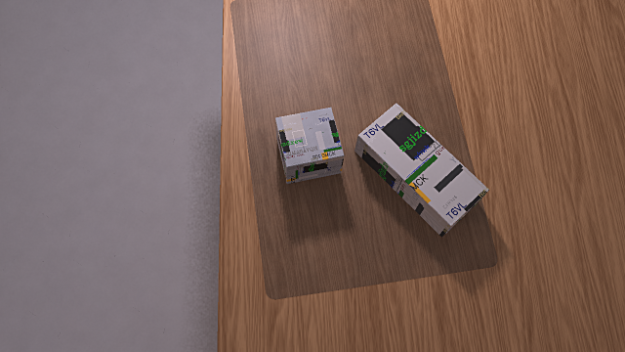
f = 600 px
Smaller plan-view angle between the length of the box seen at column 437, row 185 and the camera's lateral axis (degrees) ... 48 deg
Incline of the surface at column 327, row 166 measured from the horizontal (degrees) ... 90 deg
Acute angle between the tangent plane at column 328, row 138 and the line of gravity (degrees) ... 90 deg
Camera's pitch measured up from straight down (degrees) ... 21 deg
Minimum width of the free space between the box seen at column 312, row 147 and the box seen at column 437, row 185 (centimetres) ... 3.3 cm
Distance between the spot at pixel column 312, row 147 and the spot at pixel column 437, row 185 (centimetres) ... 20.8 cm
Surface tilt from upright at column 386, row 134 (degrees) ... 90 deg
